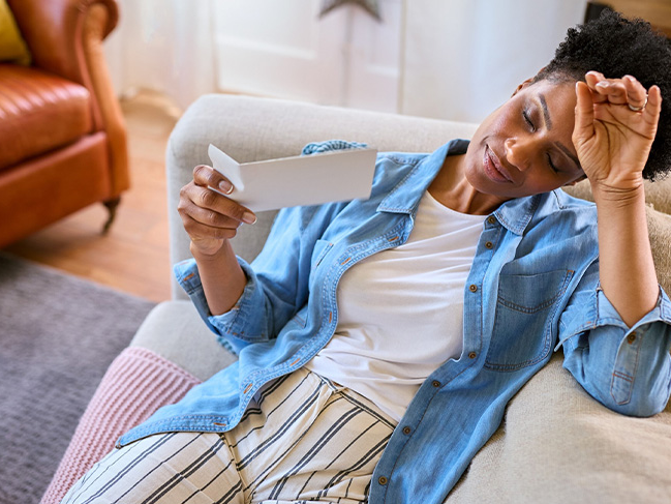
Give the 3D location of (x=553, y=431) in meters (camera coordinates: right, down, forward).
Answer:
(0.28, 0.23, 0.90)

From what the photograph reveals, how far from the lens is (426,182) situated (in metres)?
1.14

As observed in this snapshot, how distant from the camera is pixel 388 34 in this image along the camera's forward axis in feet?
9.32

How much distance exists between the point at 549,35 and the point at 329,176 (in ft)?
6.21

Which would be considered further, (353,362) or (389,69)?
(389,69)

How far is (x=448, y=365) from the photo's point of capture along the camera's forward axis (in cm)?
105

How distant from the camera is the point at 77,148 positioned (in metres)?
2.08

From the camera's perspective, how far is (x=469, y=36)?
2.60 meters

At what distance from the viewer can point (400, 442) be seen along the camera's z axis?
104 centimetres

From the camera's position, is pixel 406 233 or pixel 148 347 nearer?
pixel 406 233

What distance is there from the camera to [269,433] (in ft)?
3.42

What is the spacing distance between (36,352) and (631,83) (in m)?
1.59

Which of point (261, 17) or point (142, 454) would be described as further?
point (261, 17)

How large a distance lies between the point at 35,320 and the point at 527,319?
1441 millimetres

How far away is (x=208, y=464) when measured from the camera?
3.30ft

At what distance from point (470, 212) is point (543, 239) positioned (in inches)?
4.7

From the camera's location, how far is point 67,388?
1756 millimetres

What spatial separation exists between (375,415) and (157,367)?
45 centimetres

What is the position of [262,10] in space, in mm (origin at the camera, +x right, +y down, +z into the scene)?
(-316, -1038, 2995)

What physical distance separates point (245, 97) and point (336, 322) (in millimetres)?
592

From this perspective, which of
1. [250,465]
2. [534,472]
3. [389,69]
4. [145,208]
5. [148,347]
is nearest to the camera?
[534,472]

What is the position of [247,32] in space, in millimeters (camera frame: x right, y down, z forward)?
(-389, -970, 3077)

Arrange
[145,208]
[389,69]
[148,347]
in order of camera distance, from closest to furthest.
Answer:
[148,347] < [145,208] < [389,69]
